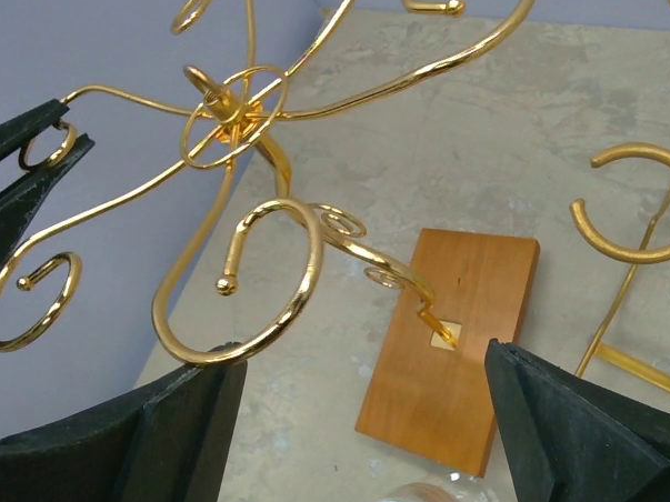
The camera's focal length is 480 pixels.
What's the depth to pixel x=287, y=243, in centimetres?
The depth of pixel x=287, y=243 is 59.7 centimetres.

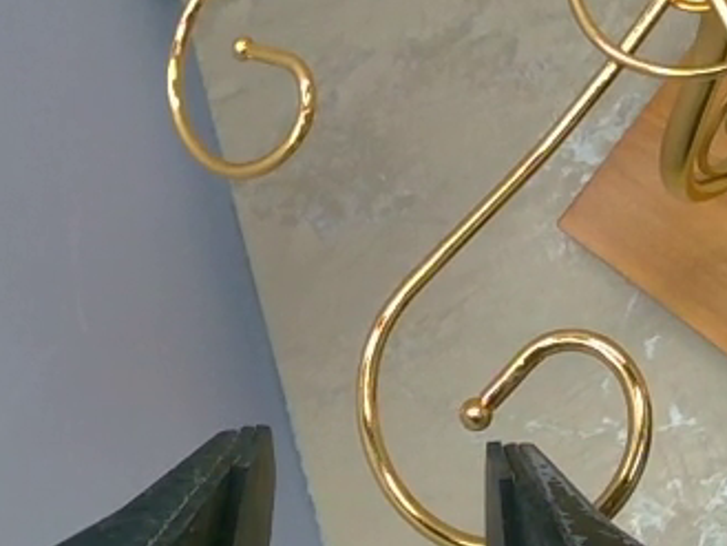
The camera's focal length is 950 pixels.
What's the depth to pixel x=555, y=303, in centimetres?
The depth of pixel x=555, y=303 is 51.2 centimetres.

